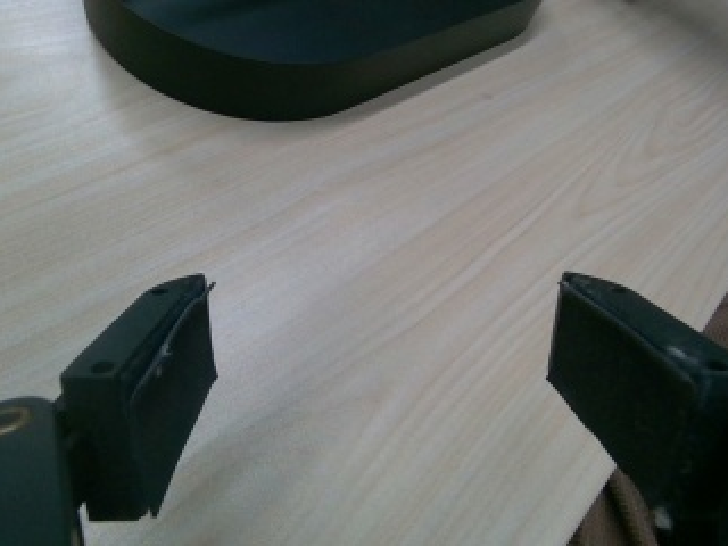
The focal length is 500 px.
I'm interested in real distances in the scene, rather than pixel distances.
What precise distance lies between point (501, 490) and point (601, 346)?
0.094 m

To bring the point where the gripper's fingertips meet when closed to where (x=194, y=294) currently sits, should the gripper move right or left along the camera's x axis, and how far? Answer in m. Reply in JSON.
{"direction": "left", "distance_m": 0.034}

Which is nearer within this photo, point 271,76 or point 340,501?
point 340,501

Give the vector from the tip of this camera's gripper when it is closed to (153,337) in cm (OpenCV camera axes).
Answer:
(-3.5, 0.2, -3.9)

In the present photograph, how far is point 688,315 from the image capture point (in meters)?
0.226

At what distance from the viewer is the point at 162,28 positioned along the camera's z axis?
17.8cm

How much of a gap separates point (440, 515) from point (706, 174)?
261mm

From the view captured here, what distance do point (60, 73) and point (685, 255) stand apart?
293 millimetres

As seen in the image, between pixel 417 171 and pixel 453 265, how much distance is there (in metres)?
0.049

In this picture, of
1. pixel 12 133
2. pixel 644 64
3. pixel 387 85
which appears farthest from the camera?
pixel 644 64

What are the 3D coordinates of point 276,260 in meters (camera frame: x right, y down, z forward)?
(-0.032, -0.005, 0.177)

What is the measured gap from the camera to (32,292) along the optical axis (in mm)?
145

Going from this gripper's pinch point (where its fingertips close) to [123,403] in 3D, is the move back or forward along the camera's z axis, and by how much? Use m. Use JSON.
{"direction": "back", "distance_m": 0.050}

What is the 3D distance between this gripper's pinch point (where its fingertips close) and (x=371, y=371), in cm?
5.8

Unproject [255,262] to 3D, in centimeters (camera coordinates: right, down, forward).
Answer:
(-3.9, -0.4, 17.4)

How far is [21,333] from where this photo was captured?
138 mm

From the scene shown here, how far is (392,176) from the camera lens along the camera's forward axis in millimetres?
217

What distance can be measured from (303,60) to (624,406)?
16.6 centimetres

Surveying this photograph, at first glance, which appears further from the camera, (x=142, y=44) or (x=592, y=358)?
(x=142, y=44)

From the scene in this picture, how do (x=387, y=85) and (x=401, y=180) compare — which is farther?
(x=387, y=85)

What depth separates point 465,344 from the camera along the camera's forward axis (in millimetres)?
183

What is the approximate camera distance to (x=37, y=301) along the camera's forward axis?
14.3 cm

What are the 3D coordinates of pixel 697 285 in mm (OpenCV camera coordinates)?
(155, 6, 239)

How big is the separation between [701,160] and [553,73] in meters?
0.100

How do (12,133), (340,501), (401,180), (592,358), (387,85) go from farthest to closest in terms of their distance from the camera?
1. (387,85)
2. (401,180)
3. (12,133)
4. (340,501)
5. (592,358)

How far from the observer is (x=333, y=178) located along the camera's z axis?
0.205m

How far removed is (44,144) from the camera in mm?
172
